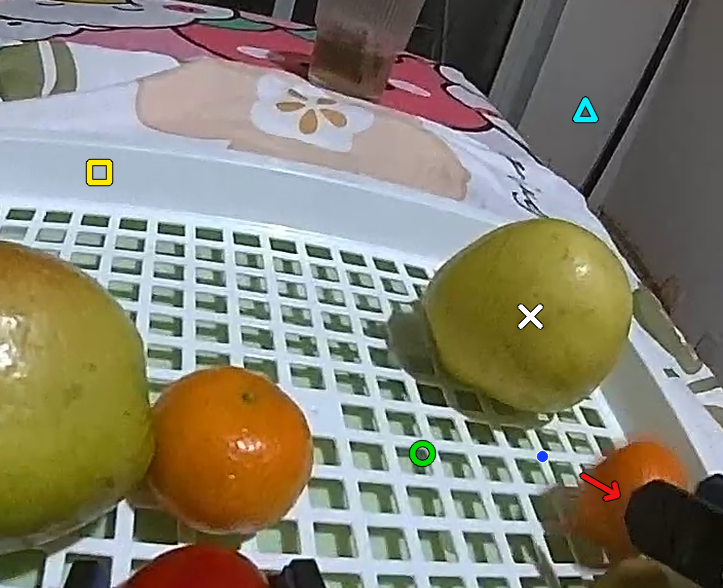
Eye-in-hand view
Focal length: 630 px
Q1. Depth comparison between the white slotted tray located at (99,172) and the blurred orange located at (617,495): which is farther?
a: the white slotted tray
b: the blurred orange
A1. a: the white slotted tray

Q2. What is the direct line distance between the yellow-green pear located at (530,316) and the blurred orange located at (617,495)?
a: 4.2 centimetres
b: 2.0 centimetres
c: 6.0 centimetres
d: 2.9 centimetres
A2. c: 6.0 centimetres

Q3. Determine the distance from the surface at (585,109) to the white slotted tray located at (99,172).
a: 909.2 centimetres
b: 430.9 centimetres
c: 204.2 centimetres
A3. c: 204.2 centimetres

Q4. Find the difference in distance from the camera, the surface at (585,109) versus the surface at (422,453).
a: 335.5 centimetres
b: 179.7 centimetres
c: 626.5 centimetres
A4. b: 179.7 centimetres

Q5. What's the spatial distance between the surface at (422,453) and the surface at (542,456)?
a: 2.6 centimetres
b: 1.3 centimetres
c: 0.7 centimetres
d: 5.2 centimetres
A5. d: 5.2 centimetres

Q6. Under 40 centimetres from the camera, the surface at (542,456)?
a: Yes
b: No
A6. a: Yes

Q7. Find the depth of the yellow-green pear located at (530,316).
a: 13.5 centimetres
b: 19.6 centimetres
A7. b: 19.6 centimetres

